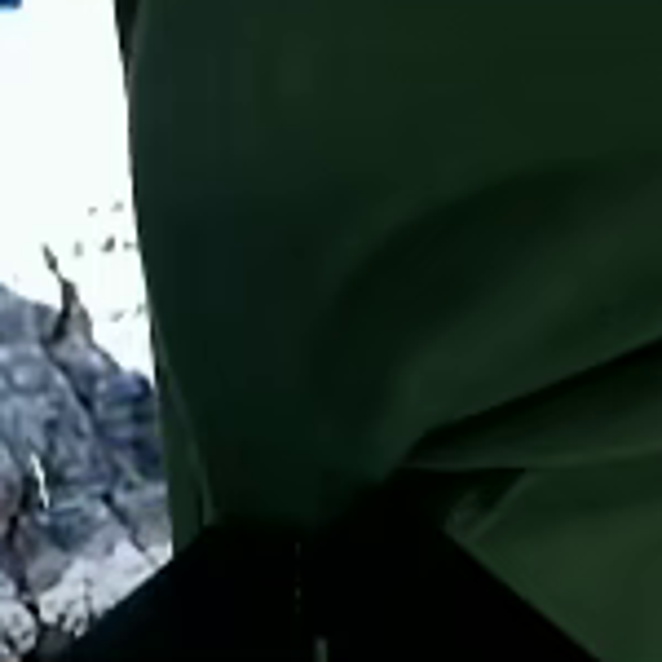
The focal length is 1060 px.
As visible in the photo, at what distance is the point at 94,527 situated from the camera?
20.7 cm

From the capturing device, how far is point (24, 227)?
18.0 centimetres

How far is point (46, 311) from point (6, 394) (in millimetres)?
17

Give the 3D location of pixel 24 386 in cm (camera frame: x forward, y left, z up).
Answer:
(19.2, 5.6, -1.0)

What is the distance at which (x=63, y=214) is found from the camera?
0.182m

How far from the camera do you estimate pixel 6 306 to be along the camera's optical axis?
18.5cm

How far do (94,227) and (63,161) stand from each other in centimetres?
1.3

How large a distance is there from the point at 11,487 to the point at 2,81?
7.6cm

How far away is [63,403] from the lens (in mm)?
196

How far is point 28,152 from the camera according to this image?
177 millimetres

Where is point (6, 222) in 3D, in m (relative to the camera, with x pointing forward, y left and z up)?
(0.179, 0.055, 0.019)

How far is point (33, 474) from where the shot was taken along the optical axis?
0.651 feet

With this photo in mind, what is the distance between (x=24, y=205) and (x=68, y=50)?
27 millimetres

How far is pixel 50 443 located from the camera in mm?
198

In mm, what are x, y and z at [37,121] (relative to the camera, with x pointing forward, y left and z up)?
(176, 49, 35)

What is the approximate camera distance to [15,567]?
20.4cm
